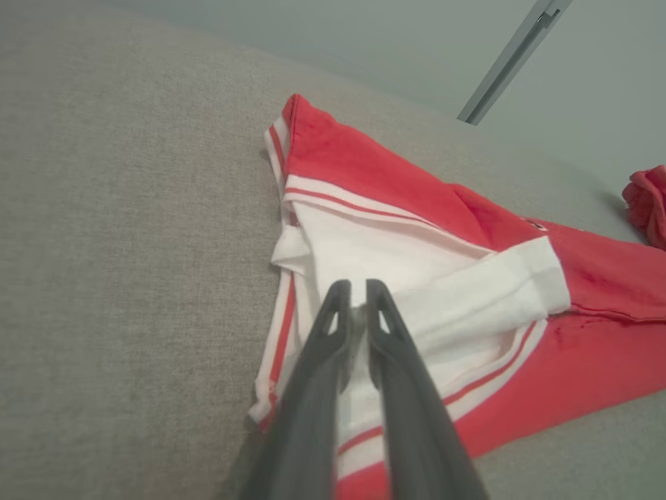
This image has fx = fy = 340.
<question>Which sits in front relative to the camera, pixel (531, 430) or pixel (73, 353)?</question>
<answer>pixel (73, 353)</answer>
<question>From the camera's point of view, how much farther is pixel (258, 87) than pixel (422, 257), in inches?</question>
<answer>~3.3 inches</answer>
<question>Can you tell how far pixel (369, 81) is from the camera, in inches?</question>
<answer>~24.7 inches</answer>
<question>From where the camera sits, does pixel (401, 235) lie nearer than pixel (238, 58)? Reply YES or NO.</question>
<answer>YES</answer>
